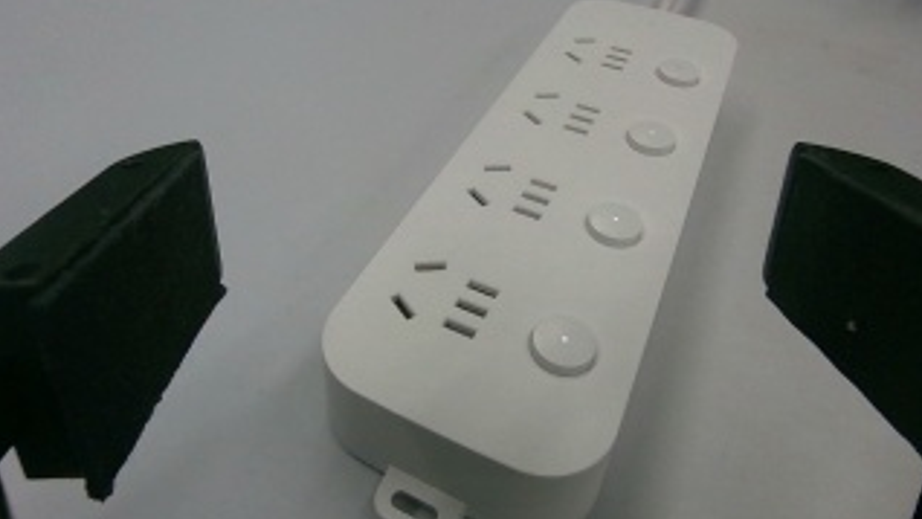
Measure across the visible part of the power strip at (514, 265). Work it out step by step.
Physical size ≈ 6.8 cm
Opposite edges: (397, 229), (658, 310)
Apparent size = √((658 − 397)² + (310 − 229)²) = 273 px
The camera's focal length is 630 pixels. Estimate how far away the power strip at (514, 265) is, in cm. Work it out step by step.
Distance from the camera = focal length × physical size / apparent size = 630 × 6.8 / 273 = 15.7 cm
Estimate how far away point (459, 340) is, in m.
0.142
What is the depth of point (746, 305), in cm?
18.8
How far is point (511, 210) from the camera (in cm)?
17.3
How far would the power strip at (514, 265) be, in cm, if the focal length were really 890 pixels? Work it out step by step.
Distance from the camera = focal length × physical size / apparent size = 890 × 6.8 / 273 = 22.2 cm
